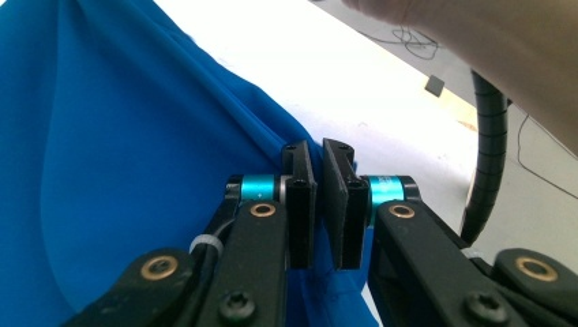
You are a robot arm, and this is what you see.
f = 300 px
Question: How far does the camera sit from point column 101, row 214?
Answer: 13.0 cm from the camera.

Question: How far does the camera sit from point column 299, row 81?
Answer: 26.1 cm from the camera.

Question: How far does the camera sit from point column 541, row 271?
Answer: 5.7 cm from the camera.

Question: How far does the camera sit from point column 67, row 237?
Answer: 11.4 cm from the camera.

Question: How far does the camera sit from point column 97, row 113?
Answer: 16.4 cm from the camera.

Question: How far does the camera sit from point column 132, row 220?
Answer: 13.6 cm from the camera.

